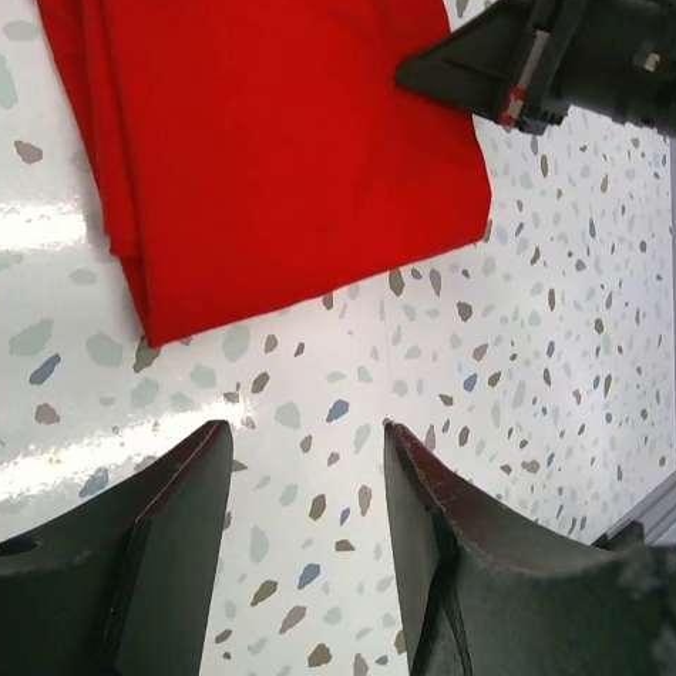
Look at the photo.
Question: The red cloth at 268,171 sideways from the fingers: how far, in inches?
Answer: 1.0 to the left

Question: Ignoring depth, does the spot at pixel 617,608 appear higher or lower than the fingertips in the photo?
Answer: lower

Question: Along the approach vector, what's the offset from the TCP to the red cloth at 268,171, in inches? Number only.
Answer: 7.1

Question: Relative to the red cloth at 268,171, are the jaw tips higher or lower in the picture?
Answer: lower

